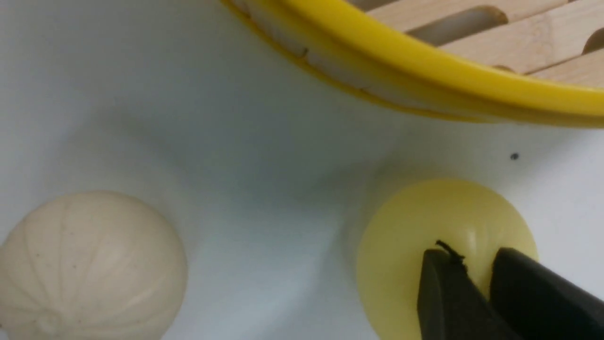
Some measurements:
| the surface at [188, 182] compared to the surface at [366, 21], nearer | surface at [366, 21] |
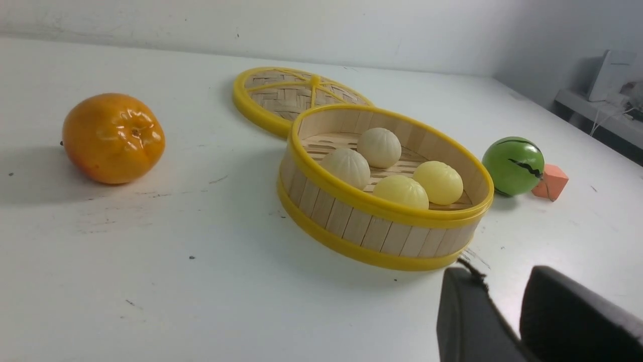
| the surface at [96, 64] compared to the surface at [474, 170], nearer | surface at [474, 170] |
